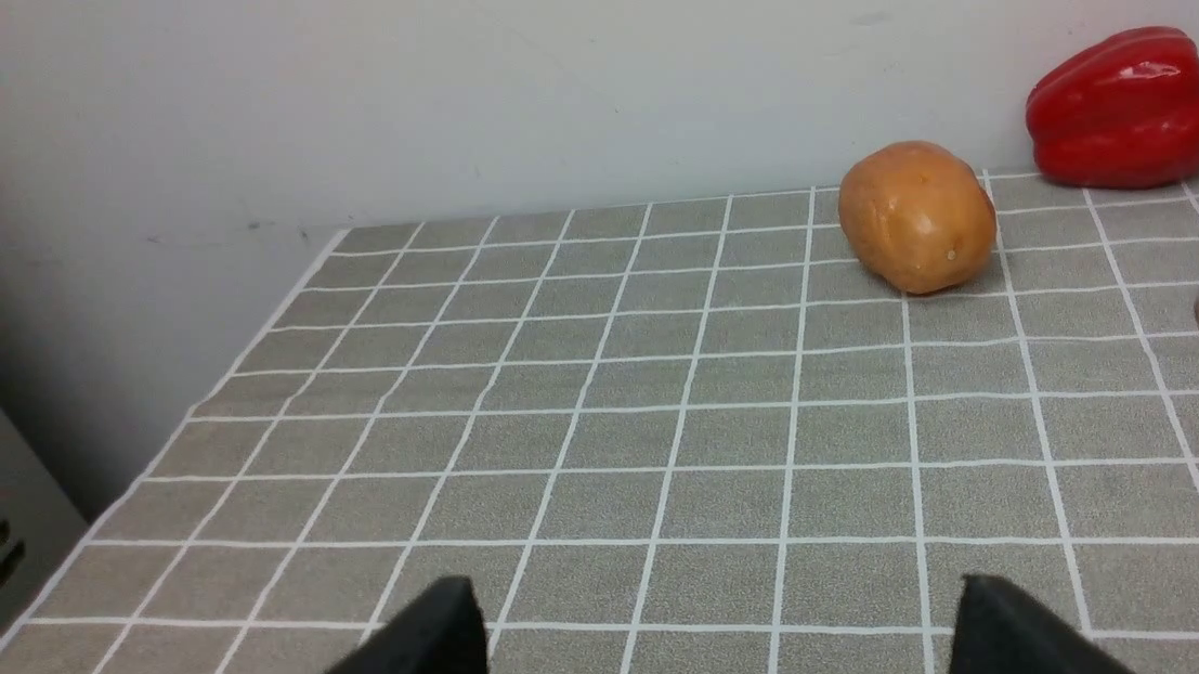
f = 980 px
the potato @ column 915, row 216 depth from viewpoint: 43 cm
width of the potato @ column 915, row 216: 6 cm
